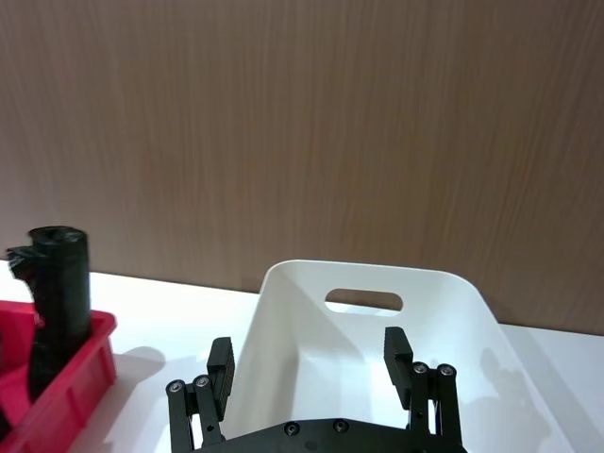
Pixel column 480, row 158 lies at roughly 15.5 inches from the camera.
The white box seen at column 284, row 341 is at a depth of 15.4 inches.
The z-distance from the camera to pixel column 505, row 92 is 14.3 inches.
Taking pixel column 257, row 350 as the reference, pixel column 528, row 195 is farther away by 4.0 inches.
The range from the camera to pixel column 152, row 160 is 18.0 inches.
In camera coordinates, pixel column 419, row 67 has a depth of 14.4 inches.
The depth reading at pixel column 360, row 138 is 15.9 inches.
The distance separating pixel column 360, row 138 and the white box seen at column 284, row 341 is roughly 9.1 inches.
